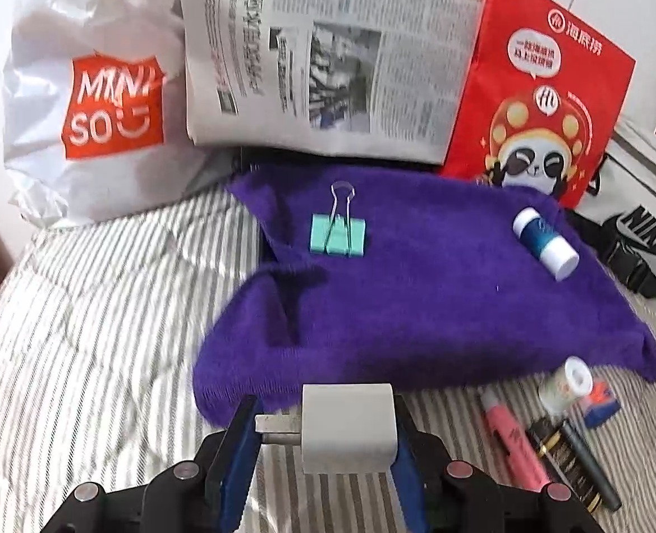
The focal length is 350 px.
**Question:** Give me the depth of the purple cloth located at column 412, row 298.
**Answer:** 24.1 cm.

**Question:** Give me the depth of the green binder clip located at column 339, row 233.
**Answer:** 26.3 cm.

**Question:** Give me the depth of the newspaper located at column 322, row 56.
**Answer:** 25.9 cm.

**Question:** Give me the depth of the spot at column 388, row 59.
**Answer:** 27.1 cm.

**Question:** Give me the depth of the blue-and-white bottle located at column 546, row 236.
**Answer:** 29.2 cm.

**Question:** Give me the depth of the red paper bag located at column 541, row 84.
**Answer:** 28.2 cm.

